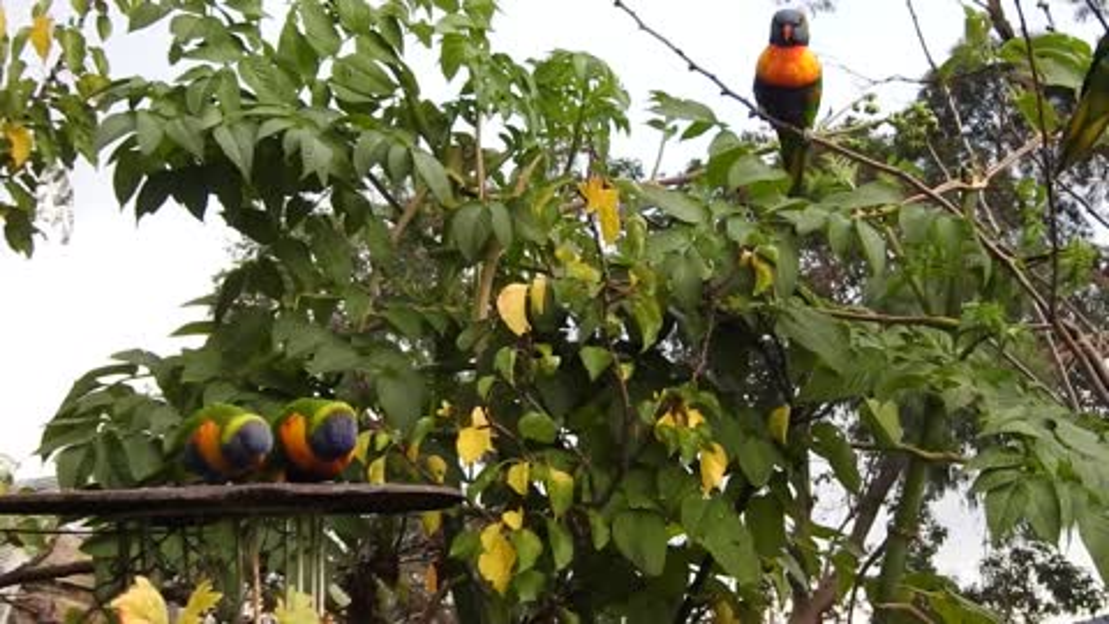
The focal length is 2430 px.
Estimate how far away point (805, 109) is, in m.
3.36
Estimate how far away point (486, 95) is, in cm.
325.6
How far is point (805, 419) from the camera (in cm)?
331.8
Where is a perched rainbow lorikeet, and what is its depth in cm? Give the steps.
Pixel: (789, 86)
Opposite edges: (786, 10), (795, 192)
Size in the image = sqrt((795 - 786)^2 + (192 - 10)^2) = 182 px
Real size: about 25.2 cm
Distance = focal length * real size / size in the image = 2430 * 25.2 / 182 = 336.5 cm
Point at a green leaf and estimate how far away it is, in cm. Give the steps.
Pixel: (722, 537)
Opposite edges: (689, 498), (758, 578)
Size in the image = sqrt((758 - 689)^2 + (578 - 498)^2) = 106 px
Real size: about 13.8 cm
Distance = focal length * real size / size in the image = 2430 * 13.8 / 106 = 316.4 cm
